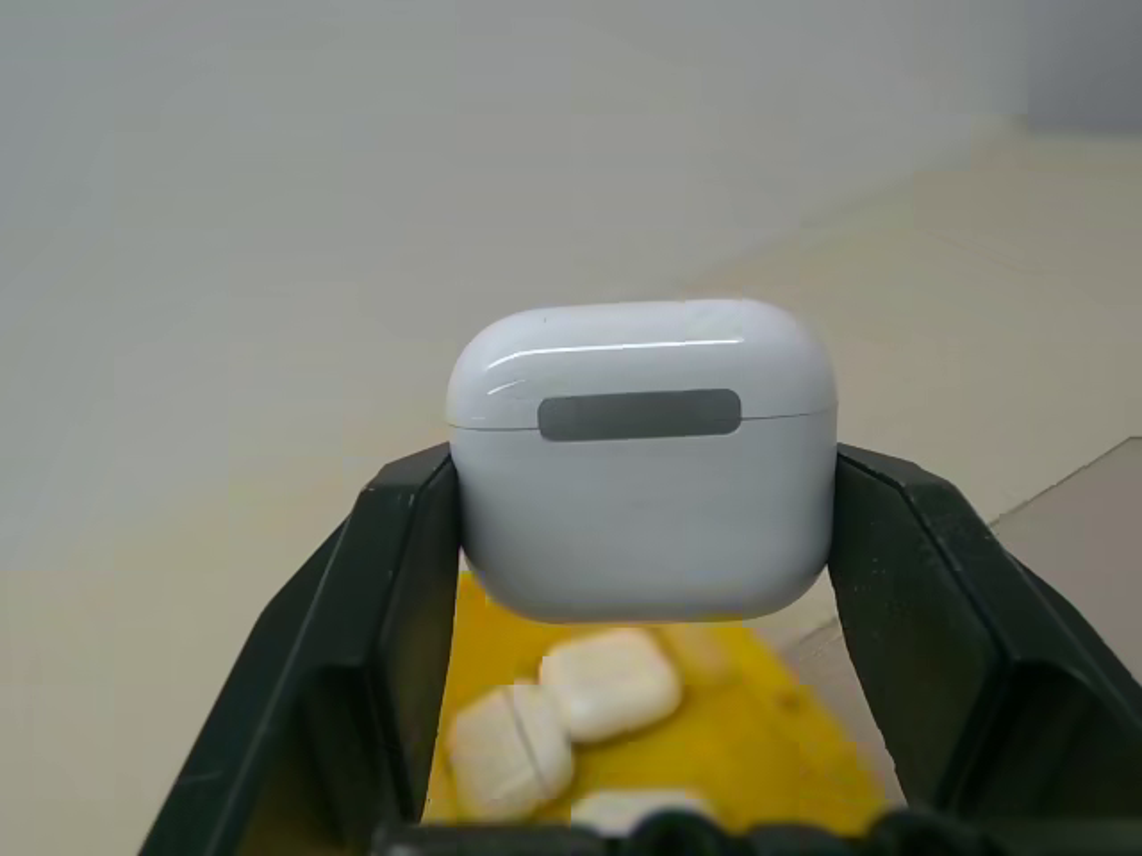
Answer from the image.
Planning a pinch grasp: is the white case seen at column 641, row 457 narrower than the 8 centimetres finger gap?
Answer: Yep.
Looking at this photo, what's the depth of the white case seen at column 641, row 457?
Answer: The depth is 86 millimetres.
